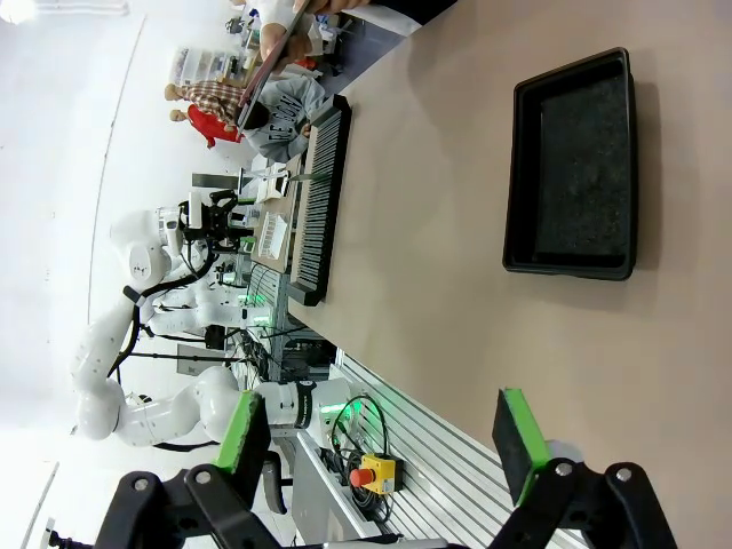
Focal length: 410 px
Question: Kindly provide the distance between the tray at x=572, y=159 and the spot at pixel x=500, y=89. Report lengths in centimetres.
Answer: 17 cm

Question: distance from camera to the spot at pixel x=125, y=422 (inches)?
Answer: 34 in

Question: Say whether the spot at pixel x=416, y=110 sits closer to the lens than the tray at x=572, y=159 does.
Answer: No

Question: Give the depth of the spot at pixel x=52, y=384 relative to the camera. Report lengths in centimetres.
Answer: 429 cm

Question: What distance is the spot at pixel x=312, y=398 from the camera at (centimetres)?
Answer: 103 cm

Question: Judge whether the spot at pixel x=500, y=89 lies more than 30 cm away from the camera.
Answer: Yes

